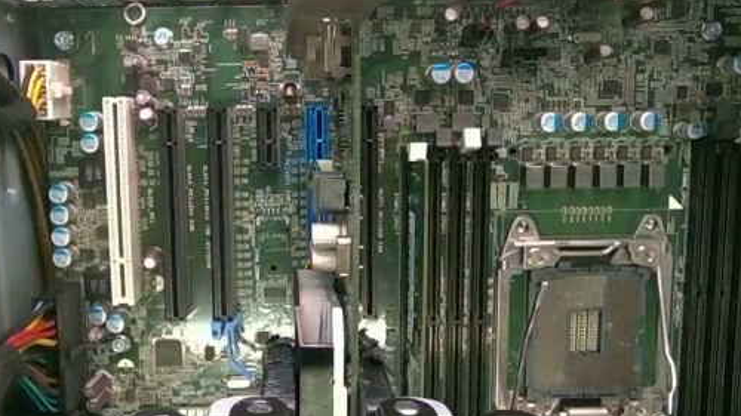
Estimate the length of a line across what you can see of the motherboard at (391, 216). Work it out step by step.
Actual size: about 27.7 cm
Opposite edges: (54, 215), (708, 218)
Size in the image = sqrt((708 - 54)^2 + (218 - 215)^2) = 654 px
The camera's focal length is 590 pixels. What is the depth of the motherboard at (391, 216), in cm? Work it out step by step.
Depth = focal length * actual size / size in the image = 590 * 27.7 / 654 = 25.0 cm
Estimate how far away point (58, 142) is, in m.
0.247
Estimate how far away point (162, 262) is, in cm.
25.1
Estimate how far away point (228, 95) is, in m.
0.246
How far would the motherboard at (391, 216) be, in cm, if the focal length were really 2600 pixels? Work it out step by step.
Depth = focal length * actual size / size in the image = 2600 * 27.7 / 654 = 110.1 cm
